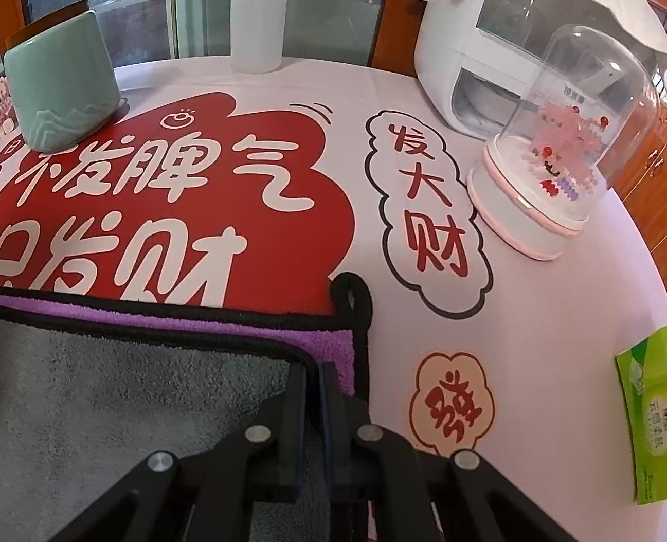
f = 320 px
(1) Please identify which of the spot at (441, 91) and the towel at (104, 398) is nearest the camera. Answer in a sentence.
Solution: Of the spot at (441, 91) and the towel at (104, 398), the camera is closer to the towel at (104, 398).
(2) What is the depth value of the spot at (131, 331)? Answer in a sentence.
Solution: From where the picture was taken, the spot at (131, 331) is about 11.9cm away.
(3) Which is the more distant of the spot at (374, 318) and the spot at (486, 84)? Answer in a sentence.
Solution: Depth comparison of the spot at (374, 318) and the spot at (486, 84): the farther is the spot at (486, 84).
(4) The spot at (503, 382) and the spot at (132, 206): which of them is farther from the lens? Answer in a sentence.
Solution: Comparing the spot at (132, 206) and the spot at (503, 382), the more distant object is the spot at (132, 206).
